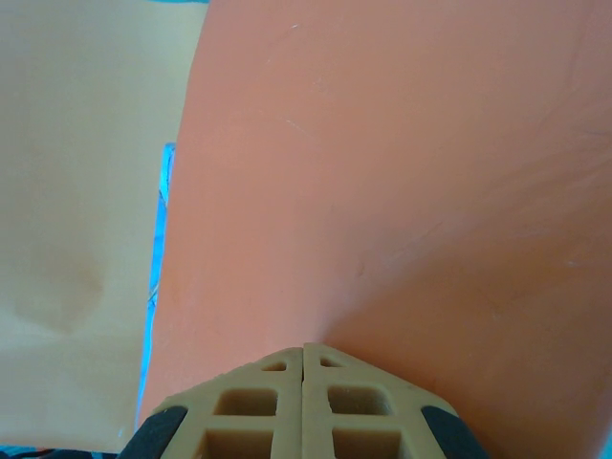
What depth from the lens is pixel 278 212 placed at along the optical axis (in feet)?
0.330

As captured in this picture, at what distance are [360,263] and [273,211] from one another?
30mm

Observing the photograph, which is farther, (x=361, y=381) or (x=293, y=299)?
(x=293, y=299)

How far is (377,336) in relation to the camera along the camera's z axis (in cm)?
8.2

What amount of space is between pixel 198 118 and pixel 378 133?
0.071 meters

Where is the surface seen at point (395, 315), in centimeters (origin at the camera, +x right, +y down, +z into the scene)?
(1.9, 1.9, 8.0)

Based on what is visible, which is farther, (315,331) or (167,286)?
(167,286)

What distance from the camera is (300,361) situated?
82mm

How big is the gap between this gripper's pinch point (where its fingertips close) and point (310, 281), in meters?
0.021

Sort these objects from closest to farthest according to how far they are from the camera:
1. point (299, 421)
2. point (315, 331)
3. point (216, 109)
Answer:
point (299, 421), point (315, 331), point (216, 109)

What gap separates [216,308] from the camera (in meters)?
0.125

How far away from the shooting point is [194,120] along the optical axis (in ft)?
0.420

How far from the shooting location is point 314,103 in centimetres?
9.2

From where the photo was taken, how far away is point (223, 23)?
114 millimetres

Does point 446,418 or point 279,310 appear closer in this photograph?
point 446,418

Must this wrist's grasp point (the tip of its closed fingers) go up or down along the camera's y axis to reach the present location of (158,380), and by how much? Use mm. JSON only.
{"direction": "down", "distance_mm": 30}

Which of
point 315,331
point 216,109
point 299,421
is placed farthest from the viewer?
point 216,109

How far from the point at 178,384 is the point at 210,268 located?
2.13 inches

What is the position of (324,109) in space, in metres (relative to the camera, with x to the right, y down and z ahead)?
(0.005, -0.028, 0.090)

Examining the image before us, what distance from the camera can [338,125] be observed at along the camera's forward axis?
8.7cm

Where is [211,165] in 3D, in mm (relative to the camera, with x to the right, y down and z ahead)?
(-30, -20, 122)

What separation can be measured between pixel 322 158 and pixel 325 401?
0.052 metres

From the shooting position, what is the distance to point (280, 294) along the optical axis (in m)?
0.101

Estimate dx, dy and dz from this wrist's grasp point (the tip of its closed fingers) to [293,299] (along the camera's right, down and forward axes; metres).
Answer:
(-0.003, -0.015, 0.004)

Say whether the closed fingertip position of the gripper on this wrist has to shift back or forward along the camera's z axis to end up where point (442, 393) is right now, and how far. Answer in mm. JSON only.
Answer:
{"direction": "back", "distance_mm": 19}

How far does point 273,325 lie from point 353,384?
0.036 meters
